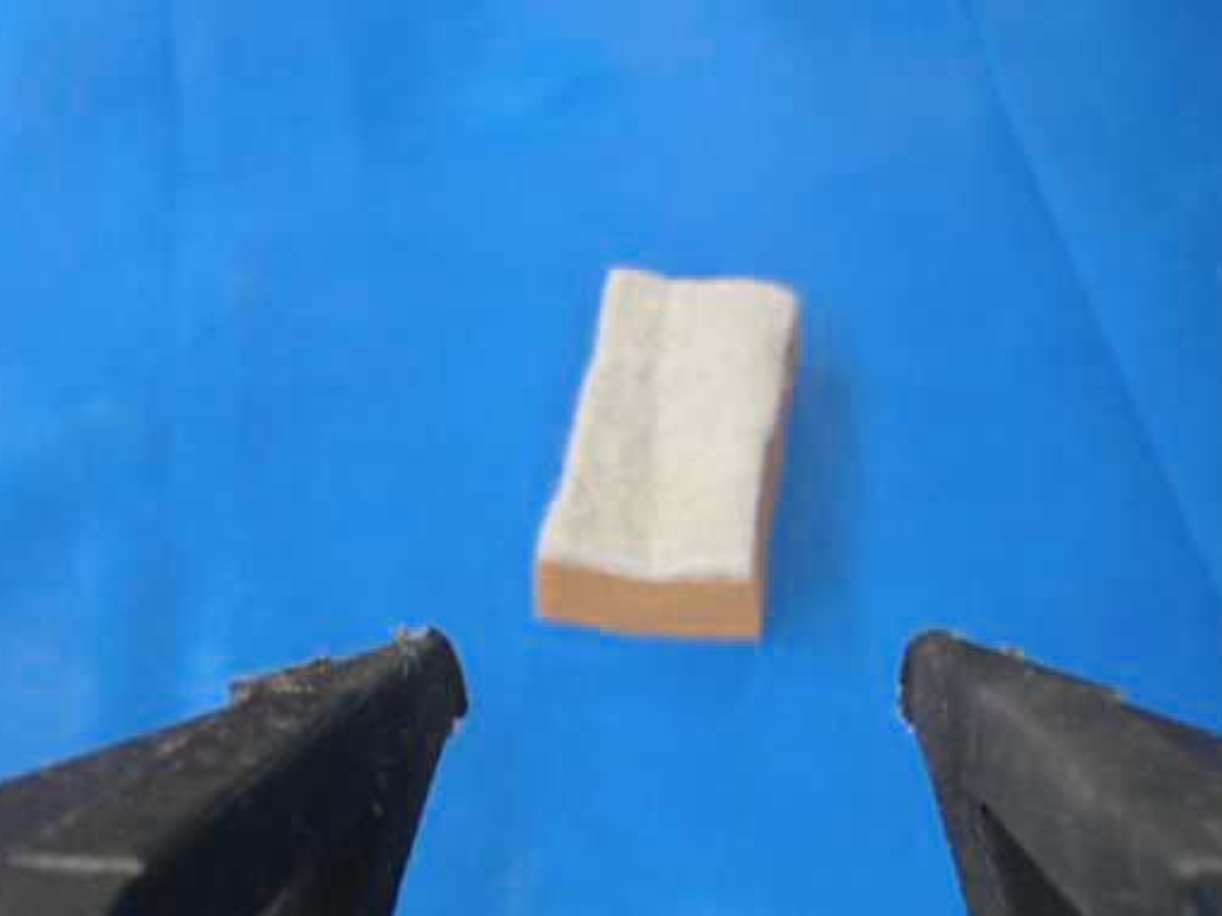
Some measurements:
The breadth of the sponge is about 5.5 cm.
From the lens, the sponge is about 41.3 cm away.
